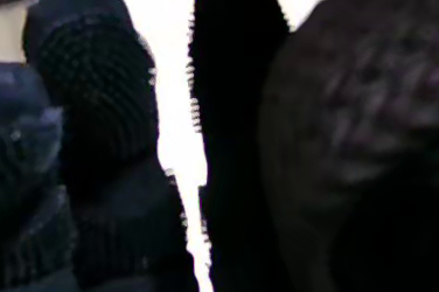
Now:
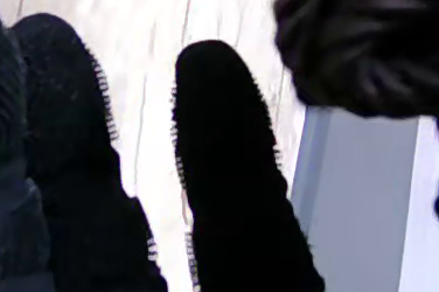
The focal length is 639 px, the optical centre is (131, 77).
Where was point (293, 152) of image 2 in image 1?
hidden
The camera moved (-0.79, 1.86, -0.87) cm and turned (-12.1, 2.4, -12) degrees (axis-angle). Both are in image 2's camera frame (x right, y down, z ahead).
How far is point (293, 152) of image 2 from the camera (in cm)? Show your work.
In image 1: hidden, so can't triangulate
Depth by eye ≈ 47.9 cm
